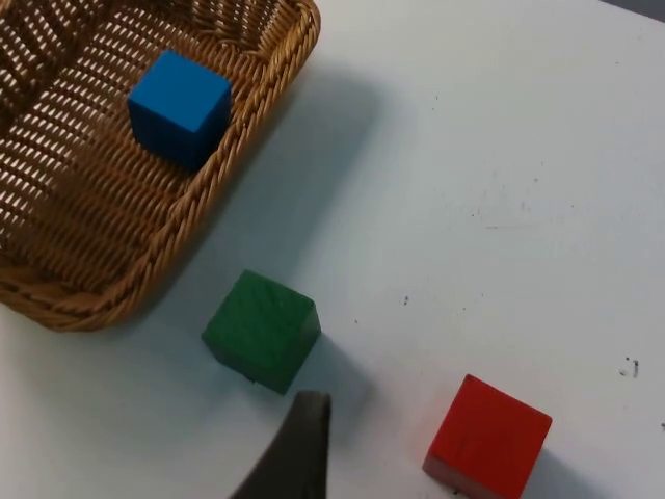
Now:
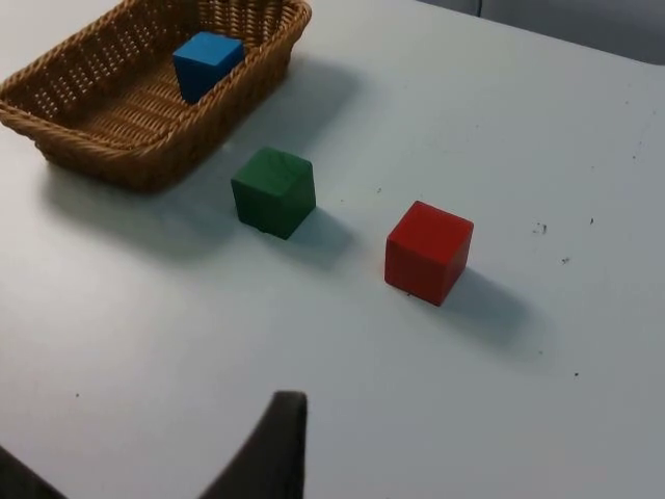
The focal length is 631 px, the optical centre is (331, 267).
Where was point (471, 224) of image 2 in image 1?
[548, 419]
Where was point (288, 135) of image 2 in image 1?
[277, 202]
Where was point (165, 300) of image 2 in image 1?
out of view
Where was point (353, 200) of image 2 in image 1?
[372, 319]
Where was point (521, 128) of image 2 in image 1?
[596, 183]
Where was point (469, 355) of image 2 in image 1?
out of view
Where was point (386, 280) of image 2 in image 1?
[423, 469]
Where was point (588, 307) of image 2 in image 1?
out of view
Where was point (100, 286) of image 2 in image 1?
[37, 484]
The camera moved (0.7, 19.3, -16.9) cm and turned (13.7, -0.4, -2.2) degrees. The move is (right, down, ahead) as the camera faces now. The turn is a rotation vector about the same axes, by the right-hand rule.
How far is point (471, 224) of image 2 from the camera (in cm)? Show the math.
Same point in image 1: (548, 419)
Lens distortion: small
Without the rotation = (548, 419) rotated by (-13.7, 0.4, 2.2) degrees = (564, 602)
Shift in y = 602 - 224 = 378 px
Pixels from centre = 602 - 267 = 335 px
Depth = (focal length × move down - pixels from centre × move ahead) / shift = (631 × 19.3 - 335 × (-16.9)) / 378 = (12178.3 - (-5661.5)) / 378 = 17839.8 / 378 = 47.2 cm
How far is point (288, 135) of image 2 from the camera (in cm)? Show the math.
Same point in image 1: (277, 202)
Lens distortion: small
Without the rotation = (277, 202) rotated by (-13.7, 0.4, 2.2) degrees = (281, 352)
Shift in y = 352 - 135 = 217 px
Pixels from centre = 352 - 267 = 85 px
Depth = (focal length × move down - pixels from centre × move ahead) / shift = (631 × 19.3 - 85 × (-16.9)) / 217 = (12178.3 - (-1436.5)) / 217 = 13614.8 / 217 = 62.7 cm
